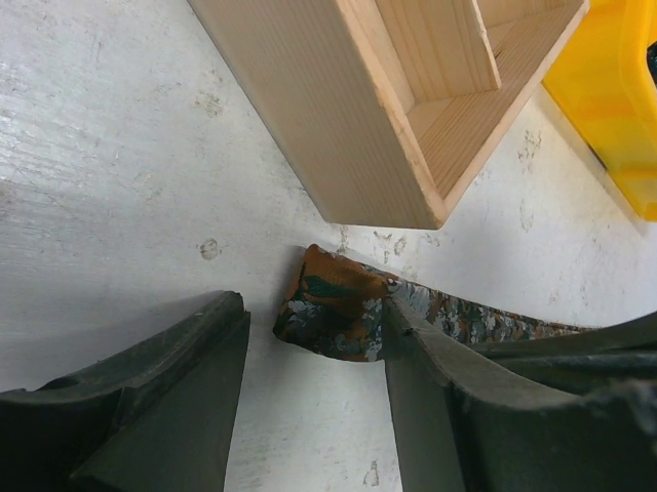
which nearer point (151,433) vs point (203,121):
point (151,433)
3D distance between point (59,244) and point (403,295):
13.5 centimeters
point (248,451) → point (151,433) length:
10.0 centimeters
